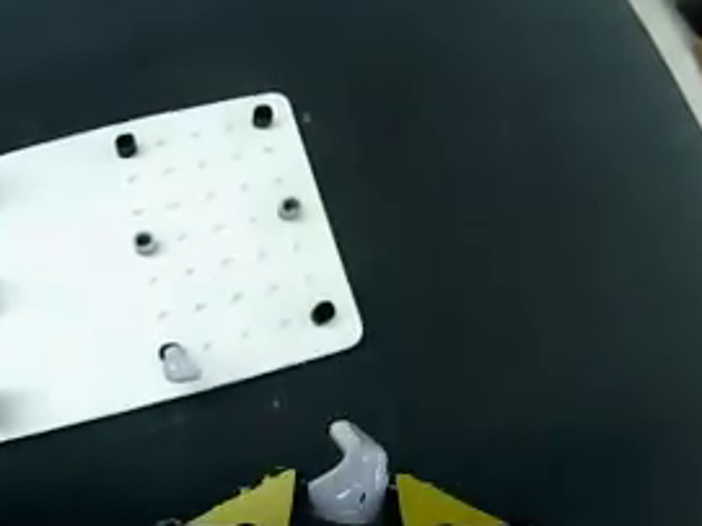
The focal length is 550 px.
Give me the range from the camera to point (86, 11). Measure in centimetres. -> 32.0 centimetres from the camera.
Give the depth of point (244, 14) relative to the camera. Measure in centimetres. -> It's 34.6 centimetres away.
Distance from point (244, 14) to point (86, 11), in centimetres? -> Roughly 11.3 centimetres in a straight line.
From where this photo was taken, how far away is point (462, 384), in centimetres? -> Depth: 30.2 centimetres.
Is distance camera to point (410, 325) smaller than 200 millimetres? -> no
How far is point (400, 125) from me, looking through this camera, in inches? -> It's about 13.5 inches away.
